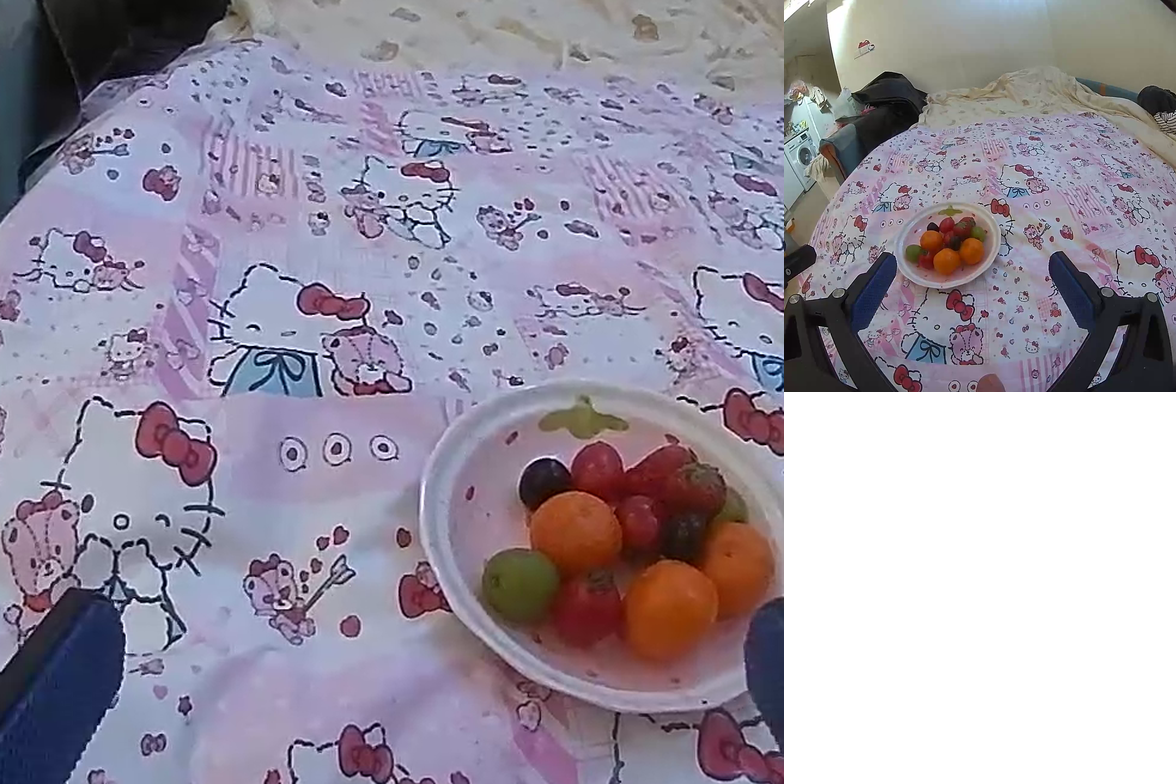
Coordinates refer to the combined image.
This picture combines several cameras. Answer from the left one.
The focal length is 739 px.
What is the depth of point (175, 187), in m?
0.485
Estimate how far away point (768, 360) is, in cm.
45.4
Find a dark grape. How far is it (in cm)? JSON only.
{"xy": [544, 479], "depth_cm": 35.6}
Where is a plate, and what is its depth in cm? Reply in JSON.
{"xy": [458, 579], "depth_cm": 30.6}
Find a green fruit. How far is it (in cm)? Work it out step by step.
Location: (521, 580)
Opposite edges: (484, 567), (552, 604)
Span in pixels = √((552 − 484)² + (604 − 567)²) = 77 px
Real span ≈ 3.4 cm
Depth = focal length × real span / span in pixels = 739 × 3.4 / 77 = 32.6 cm
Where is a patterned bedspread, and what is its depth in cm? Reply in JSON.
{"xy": [549, 218], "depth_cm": 57.5}
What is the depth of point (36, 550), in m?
0.282
